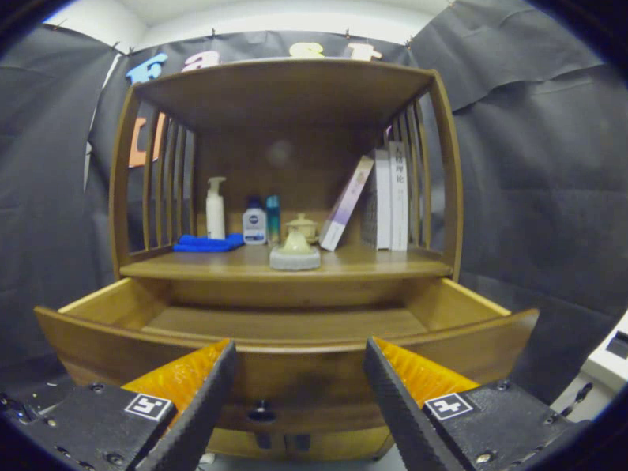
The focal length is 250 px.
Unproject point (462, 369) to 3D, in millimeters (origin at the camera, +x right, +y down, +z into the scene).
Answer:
(122, 122, 150)

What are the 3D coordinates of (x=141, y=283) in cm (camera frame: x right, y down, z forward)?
(-29.2, 9.1, 35.0)

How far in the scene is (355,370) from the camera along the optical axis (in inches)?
5.63

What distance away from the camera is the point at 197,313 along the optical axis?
1.366 ft

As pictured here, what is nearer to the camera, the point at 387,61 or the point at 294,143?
the point at 294,143

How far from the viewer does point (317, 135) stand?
660mm

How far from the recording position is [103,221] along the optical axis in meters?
0.876

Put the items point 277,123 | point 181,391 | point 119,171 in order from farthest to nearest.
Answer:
point 277,123, point 119,171, point 181,391

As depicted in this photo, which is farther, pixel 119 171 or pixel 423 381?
pixel 119 171

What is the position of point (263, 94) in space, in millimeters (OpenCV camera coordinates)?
(-99, -332, 436)

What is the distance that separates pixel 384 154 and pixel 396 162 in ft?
0.111

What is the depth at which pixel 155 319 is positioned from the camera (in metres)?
0.364

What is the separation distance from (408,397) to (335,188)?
64.0 cm

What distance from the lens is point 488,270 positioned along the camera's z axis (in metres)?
0.802

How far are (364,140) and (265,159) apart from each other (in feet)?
0.931

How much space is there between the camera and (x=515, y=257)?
67.9 cm

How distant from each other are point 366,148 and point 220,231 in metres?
0.467

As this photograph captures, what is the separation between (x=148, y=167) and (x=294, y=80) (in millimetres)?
342

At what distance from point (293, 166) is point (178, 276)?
0.465 metres

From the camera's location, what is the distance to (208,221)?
0.589 metres

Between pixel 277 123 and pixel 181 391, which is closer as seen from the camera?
pixel 181 391

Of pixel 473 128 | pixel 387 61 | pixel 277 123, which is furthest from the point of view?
pixel 387 61

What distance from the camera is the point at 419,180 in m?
0.461
